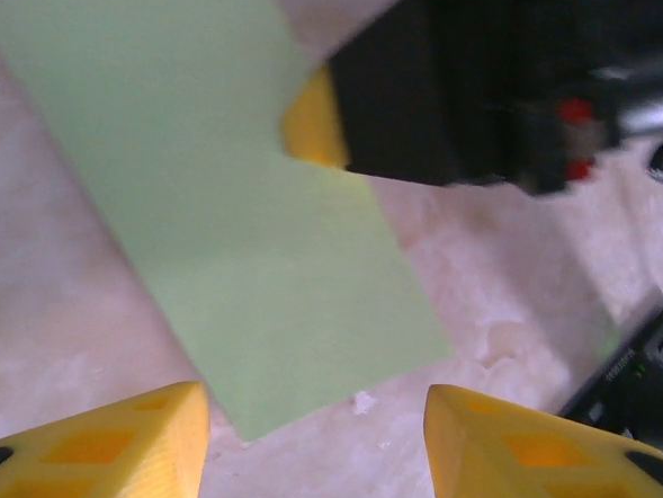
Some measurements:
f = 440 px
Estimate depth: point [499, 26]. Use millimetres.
about 123 millimetres
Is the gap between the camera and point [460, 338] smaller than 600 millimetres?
yes
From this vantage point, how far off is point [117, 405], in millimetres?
about 78 millimetres
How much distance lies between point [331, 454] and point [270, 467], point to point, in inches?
about 1.3 inches
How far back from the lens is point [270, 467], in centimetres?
about 20.3 centimetres
